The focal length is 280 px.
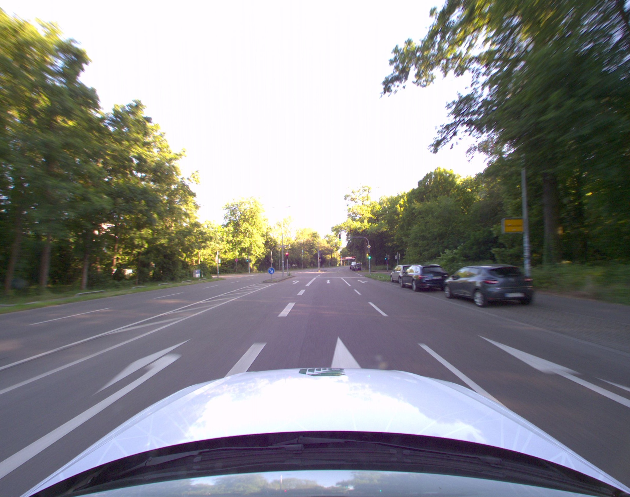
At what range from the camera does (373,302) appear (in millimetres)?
11242

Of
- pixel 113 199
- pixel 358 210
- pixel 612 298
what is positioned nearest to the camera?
pixel 612 298

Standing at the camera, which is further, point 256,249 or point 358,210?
point 256,249

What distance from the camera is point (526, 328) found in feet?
20.5

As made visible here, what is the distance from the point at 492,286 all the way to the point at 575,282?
512 centimetres

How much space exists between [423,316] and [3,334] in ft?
35.2

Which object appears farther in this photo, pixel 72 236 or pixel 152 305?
pixel 72 236

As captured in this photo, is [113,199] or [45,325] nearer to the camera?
[45,325]

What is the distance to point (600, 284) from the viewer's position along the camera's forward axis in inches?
385

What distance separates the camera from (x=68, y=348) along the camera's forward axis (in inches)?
208

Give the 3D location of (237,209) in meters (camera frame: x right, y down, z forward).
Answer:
(-14.99, -7.34, 53.50)

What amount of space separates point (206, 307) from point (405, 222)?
37.3 metres

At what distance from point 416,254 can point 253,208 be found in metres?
32.8

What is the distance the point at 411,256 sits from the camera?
3108 centimetres

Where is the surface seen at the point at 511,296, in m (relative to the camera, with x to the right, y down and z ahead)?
(6.42, 1.56, 8.89)

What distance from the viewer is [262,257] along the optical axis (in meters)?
60.4

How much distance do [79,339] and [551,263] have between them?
1955 cm

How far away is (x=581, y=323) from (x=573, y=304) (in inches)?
123

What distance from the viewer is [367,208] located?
5344 centimetres

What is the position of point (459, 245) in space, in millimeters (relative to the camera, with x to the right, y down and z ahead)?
(11383, -197, 21693)

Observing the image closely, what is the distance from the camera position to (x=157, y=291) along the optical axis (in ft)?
59.2

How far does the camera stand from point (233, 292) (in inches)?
636

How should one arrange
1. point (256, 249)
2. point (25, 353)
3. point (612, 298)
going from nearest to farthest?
point (25, 353)
point (612, 298)
point (256, 249)
